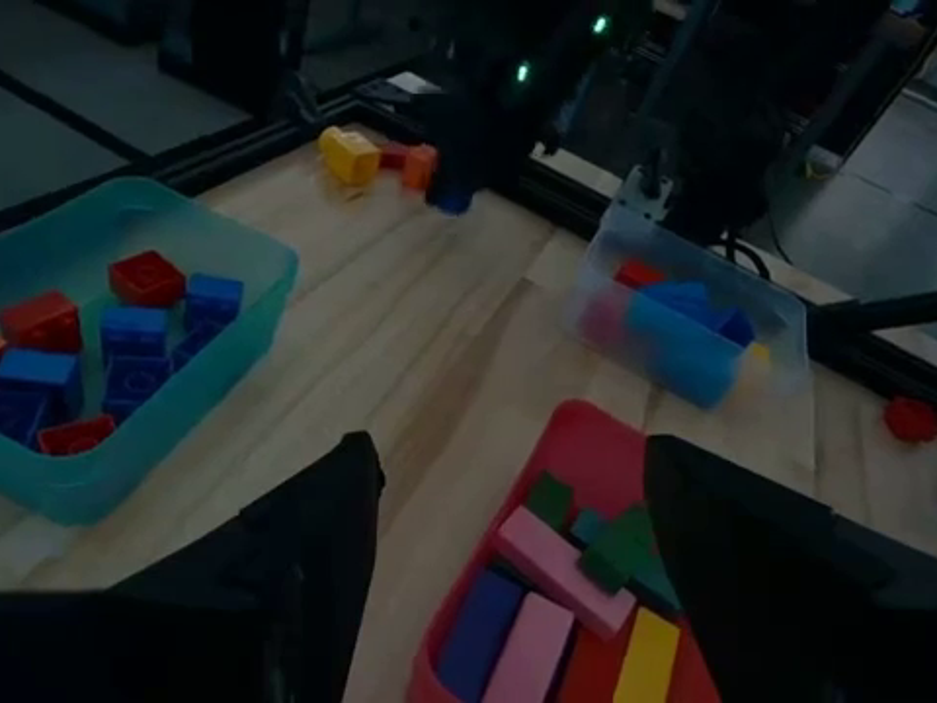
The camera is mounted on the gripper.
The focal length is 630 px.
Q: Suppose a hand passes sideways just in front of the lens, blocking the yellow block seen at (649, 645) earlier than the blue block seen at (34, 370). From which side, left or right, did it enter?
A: right
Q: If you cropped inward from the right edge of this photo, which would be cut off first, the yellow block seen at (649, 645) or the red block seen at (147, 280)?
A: the yellow block
